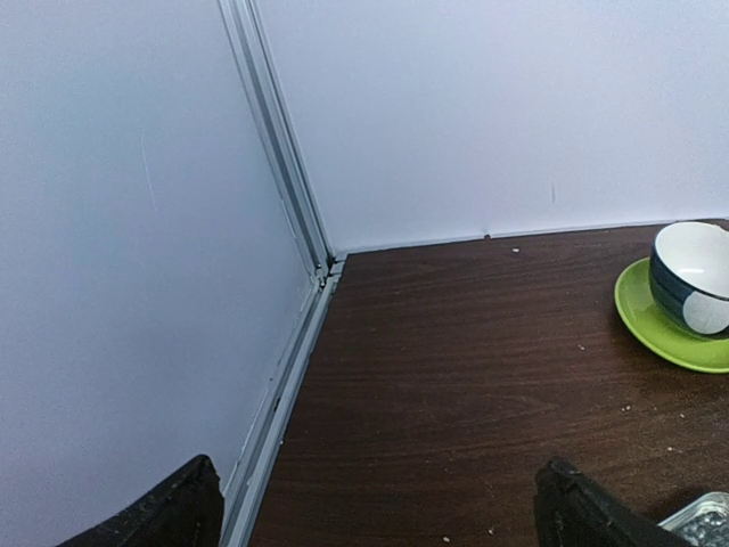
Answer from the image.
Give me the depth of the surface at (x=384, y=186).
From where the picture was taken, the surface at (x=384, y=186) is about 46.1 cm away.
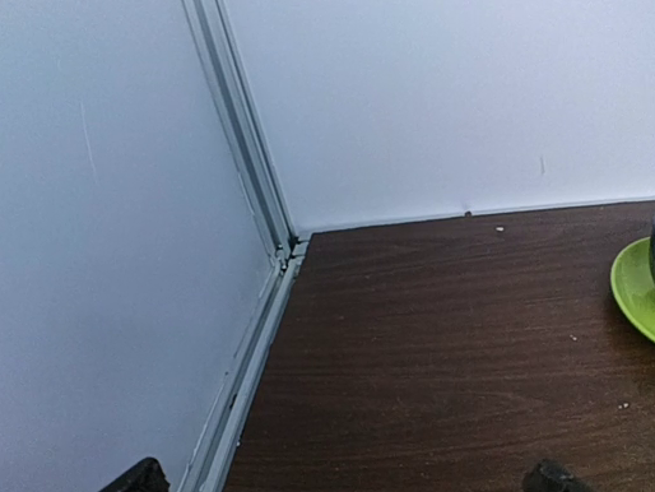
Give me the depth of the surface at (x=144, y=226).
From where the picture was taken, the surface at (x=144, y=226) is about 29.2 cm away.
